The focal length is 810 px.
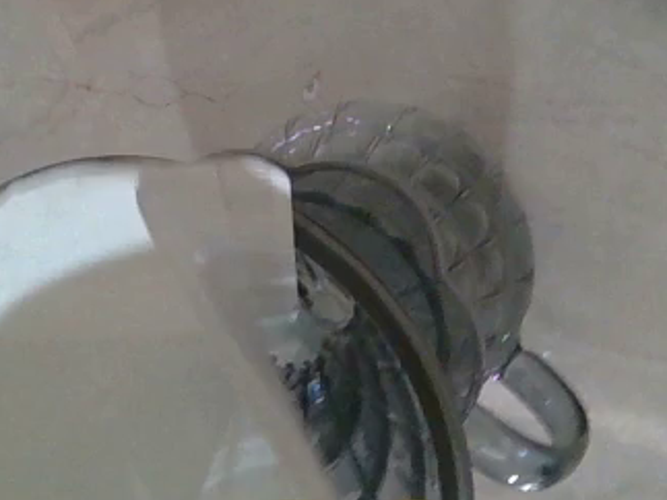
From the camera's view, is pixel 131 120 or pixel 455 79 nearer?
pixel 455 79

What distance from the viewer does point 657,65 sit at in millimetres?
254

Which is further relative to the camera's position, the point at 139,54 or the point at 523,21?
the point at 139,54

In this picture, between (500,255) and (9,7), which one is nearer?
(500,255)

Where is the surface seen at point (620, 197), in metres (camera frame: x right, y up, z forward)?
(0.095, 0.017, 0.267)

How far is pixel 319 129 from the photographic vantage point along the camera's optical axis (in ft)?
0.94

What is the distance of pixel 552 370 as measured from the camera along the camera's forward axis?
0.934 feet

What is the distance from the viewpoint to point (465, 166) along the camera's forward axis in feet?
0.90

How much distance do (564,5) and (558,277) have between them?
0.09 meters

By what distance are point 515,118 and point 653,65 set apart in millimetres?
46

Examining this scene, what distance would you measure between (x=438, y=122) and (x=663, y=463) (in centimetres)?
14.2

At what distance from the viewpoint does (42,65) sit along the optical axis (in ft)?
1.02

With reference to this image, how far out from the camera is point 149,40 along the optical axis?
0.30 metres

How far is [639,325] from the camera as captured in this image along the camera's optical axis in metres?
0.27

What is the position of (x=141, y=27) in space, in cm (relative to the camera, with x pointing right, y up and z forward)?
(-7.1, 8.2, 29.7)

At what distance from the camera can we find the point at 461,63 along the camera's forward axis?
27.0cm

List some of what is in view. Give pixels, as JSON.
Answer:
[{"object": "dripper", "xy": [451, 257]}, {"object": "coffee filter", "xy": [34, 362]}]

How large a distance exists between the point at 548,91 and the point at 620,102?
2.3cm
